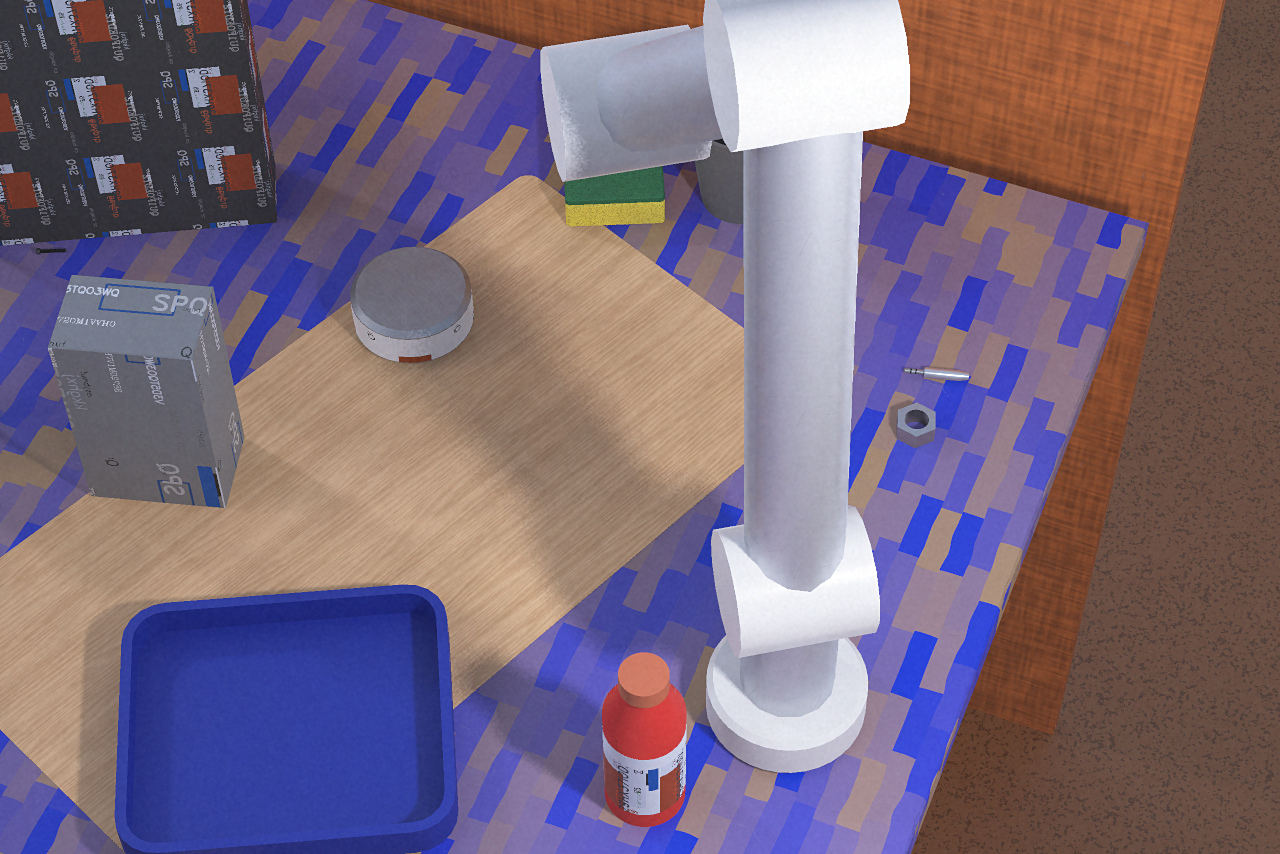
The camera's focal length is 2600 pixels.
- the box at x=148, y=390 depth: 1.65 m
- deeper of the bottle at x=644, y=743 and the plug at x=940, y=373: the plug
- point x=232, y=721 camera range: 1.65 m
- distance from camera to the can at x=412, y=304: 1.81 m
- point x=858, y=505 depth estimate: 1.75 m
- depth of point x=453, y=765: 1.60 m
